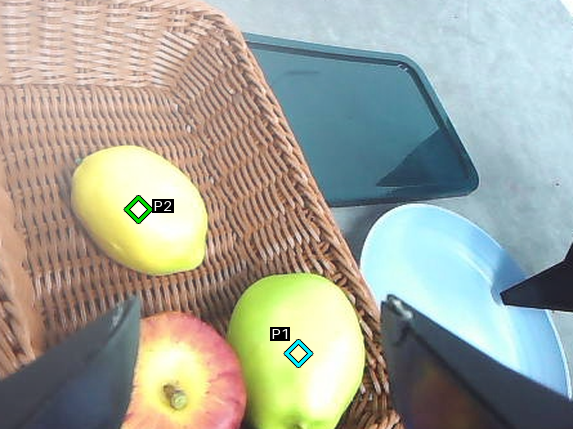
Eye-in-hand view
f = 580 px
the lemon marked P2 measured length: 81 mm
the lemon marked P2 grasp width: 56 mm
